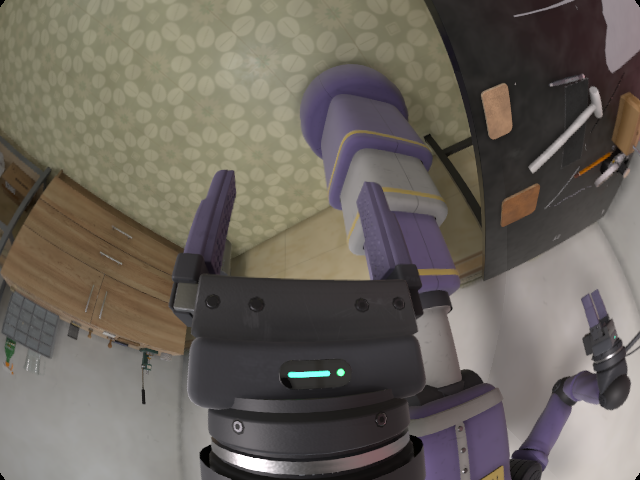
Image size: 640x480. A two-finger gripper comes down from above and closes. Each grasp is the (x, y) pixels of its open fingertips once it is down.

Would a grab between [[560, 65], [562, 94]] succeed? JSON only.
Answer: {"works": true}

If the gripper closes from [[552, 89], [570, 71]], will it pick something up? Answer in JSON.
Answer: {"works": false, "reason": "slips"}

